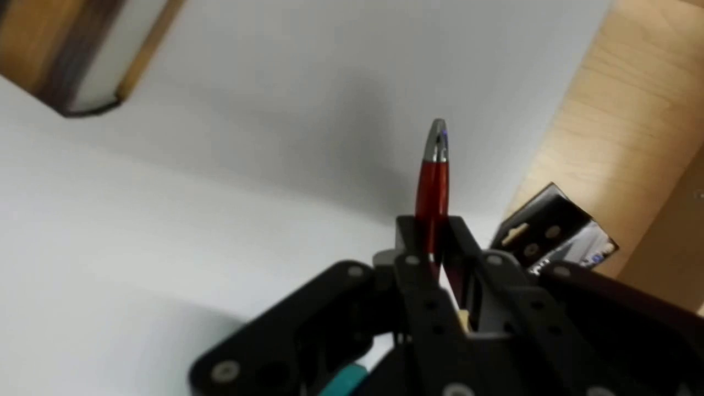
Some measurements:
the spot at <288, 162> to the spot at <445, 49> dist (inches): 3.3
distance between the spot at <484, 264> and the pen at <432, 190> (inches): 1.6
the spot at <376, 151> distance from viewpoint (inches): 7.1
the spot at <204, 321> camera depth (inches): 8.4
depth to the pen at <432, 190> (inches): 6.1
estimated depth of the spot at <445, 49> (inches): 6.5
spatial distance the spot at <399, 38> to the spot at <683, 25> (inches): 10.9
